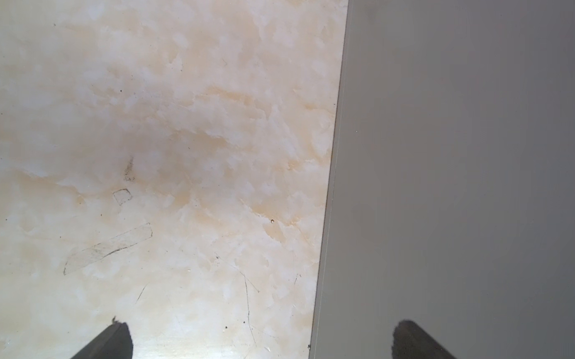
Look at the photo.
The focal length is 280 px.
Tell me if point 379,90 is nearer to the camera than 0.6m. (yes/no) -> Yes.
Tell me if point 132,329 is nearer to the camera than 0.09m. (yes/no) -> No.
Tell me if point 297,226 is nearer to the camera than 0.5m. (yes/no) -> Yes.
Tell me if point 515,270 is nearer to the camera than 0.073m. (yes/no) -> No.
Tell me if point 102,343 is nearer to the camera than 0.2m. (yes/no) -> Yes.
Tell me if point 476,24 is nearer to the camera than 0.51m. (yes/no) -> Yes.
